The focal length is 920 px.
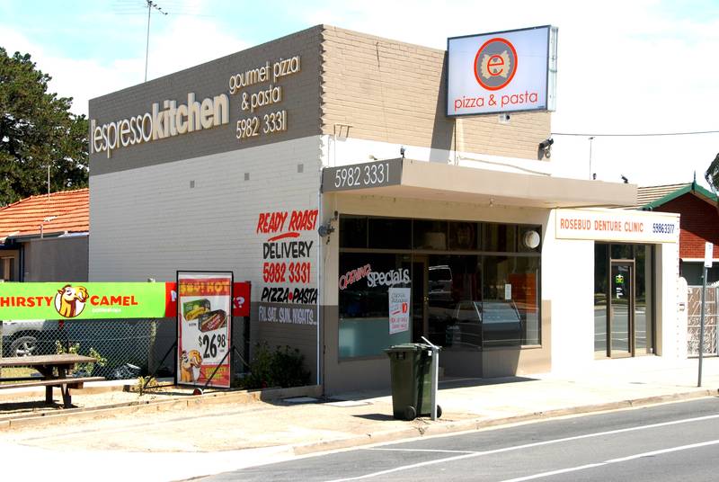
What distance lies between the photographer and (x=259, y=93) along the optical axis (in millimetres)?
17562

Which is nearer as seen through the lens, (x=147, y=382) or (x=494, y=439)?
(x=494, y=439)

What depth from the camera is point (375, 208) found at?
16656 millimetres

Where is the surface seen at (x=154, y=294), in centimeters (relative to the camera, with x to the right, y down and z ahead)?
(-370, 96, 1655)

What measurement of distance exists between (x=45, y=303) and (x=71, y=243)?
9.35 m

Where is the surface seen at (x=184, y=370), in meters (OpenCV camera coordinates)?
(-3.05, 2.27, 16.03)

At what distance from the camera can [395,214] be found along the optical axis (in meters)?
17.0

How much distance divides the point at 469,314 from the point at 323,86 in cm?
574

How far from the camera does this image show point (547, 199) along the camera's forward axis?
1738 cm

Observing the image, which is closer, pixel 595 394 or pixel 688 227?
pixel 595 394

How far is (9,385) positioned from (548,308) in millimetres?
11185

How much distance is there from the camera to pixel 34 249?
25.9 meters

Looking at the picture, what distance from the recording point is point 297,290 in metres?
16.5

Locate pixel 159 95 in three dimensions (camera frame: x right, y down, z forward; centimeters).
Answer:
(-438, -318, 2011)

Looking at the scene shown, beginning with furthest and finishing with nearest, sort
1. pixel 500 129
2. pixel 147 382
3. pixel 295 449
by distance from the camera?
pixel 500 129, pixel 147 382, pixel 295 449

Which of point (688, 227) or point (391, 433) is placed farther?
point (688, 227)

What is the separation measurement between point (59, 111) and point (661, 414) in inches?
1663

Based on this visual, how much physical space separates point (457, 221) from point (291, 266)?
365 cm

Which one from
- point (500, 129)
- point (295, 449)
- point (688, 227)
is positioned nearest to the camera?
point (295, 449)

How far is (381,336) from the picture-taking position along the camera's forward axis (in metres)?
16.9

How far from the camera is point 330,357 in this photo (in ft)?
52.6

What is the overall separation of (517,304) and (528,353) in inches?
41.9

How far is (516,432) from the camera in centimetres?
1286
